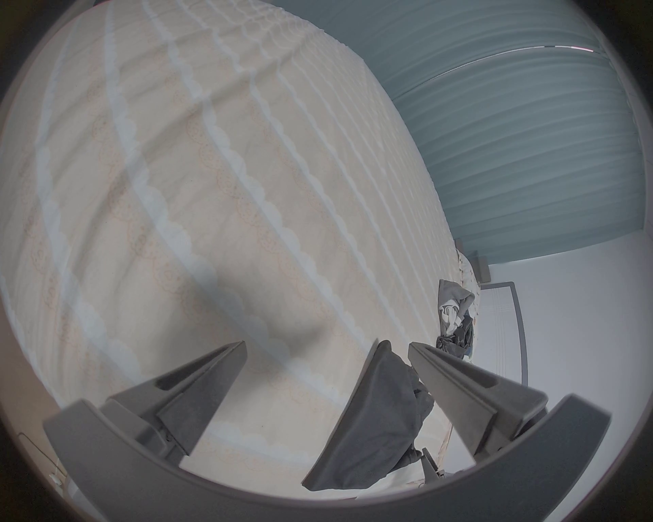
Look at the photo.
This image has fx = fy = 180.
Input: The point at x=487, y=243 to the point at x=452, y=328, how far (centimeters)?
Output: 145.1 cm
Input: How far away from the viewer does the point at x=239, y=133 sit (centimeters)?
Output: 13.8 cm
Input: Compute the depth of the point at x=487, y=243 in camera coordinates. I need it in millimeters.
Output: 1313 mm
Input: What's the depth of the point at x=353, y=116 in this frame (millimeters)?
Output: 319 mm
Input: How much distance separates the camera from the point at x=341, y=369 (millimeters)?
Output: 177 mm
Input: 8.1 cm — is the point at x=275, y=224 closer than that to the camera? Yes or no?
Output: No
